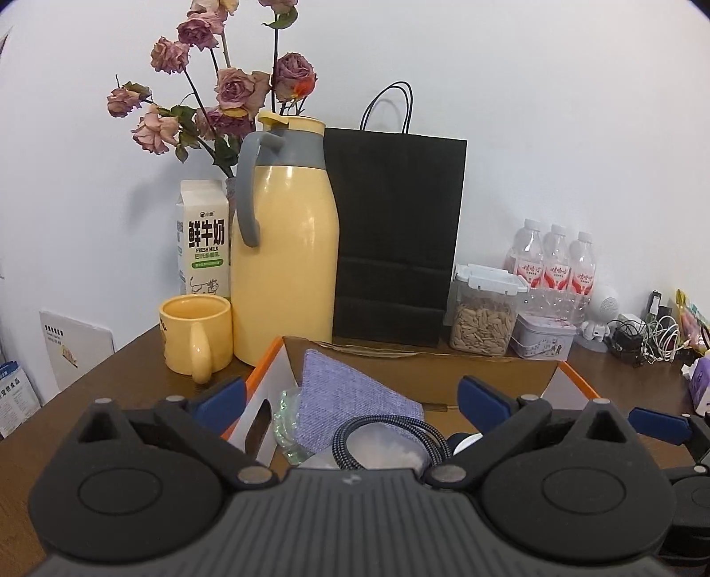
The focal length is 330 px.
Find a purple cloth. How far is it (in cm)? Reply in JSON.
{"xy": [336, 393], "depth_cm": 27.3}
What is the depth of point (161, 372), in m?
0.362
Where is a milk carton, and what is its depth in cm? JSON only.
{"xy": [203, 207], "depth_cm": 44.6}
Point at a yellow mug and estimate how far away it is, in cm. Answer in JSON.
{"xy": [195, 323], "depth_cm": 34.4}
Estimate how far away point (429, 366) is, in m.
0.345
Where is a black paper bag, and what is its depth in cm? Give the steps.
Location: (398, 187)
Edges: (376, 340), (396, 133)
Apparent size = sqrt((396 - 376)^2 + (340 - 133)^2) = 208 px
True size ≈ 32.8 cm
Depth = focal length * true size / apparent size = 330 * 32.8 / 208 = 52.0 cm
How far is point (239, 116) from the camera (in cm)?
37.5
